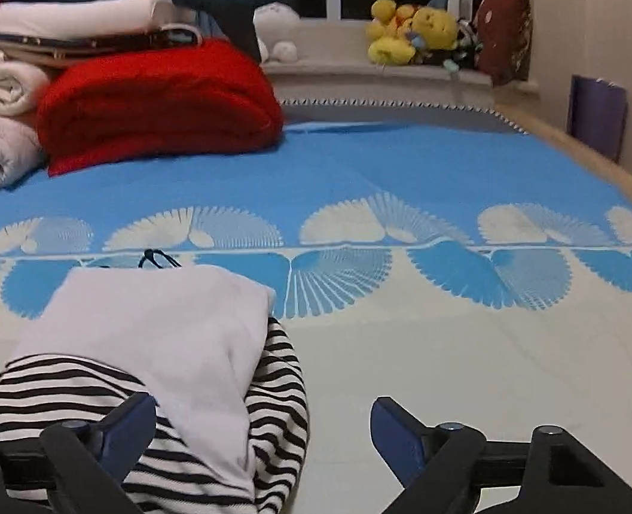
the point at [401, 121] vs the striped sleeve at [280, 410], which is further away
point at [401, 121]
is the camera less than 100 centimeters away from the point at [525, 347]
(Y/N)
Y.
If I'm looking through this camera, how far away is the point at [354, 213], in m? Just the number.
0.738
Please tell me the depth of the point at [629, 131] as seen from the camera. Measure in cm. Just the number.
123.8
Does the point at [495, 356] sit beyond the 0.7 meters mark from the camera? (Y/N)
N.
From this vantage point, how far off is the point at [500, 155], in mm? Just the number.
1067
